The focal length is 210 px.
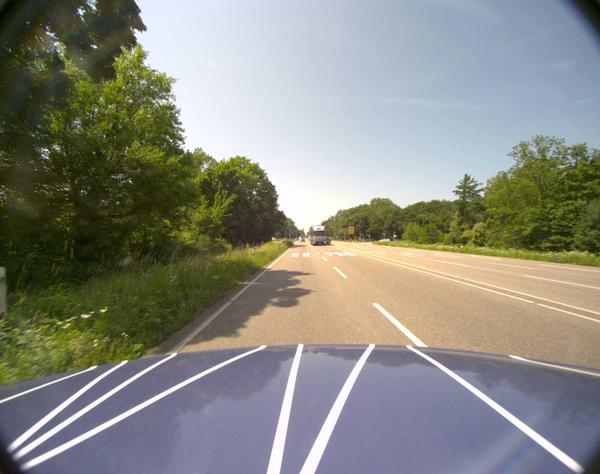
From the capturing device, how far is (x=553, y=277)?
995cm

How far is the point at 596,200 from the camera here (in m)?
24.7

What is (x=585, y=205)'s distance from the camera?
924 inches

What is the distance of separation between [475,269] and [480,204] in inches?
2770

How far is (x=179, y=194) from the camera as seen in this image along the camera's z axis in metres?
12.9

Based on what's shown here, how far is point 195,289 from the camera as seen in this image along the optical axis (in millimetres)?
5816

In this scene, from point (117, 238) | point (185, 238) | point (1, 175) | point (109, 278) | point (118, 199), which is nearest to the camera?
point (1, 175)

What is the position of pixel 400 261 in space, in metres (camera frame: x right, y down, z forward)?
(6.98, 1.54, 14.81)

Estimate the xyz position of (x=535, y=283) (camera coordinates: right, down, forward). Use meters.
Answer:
(9.00, 1.68, 8.09)

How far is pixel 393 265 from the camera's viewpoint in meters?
12.2

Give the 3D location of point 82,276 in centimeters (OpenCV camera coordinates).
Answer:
(-924, 157, 892)

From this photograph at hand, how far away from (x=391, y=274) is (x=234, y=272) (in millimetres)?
6635

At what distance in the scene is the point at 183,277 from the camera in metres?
5.55

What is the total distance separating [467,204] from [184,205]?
75985 mm

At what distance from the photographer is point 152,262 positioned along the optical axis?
1431 centimetres

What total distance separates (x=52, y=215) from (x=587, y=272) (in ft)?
91.6

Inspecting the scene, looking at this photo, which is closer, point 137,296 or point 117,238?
point 137,296

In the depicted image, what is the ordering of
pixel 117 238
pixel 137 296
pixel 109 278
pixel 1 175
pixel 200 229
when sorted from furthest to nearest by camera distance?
pixel 200 229 > pixel 117 238 > pixel 109 278 > pixel 1 175 > pixel 137 296

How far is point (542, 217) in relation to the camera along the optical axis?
89.1ft

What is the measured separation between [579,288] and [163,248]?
73.9 feet

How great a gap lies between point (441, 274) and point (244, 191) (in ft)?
89.8

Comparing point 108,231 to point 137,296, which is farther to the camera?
point 108,231

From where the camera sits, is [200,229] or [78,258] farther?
[200,229]
